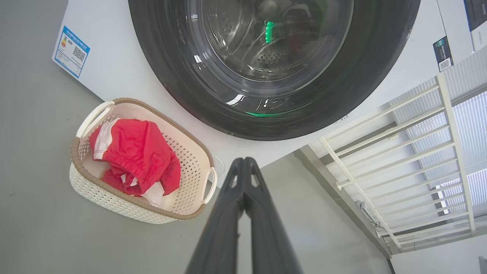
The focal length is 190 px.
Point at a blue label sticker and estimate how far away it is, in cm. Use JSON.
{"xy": [73, 50], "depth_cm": 41.2}
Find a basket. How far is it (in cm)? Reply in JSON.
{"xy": [183, 204], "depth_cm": 47.1}
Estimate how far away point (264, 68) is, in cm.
41.2
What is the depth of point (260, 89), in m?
0.426
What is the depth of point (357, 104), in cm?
35.8
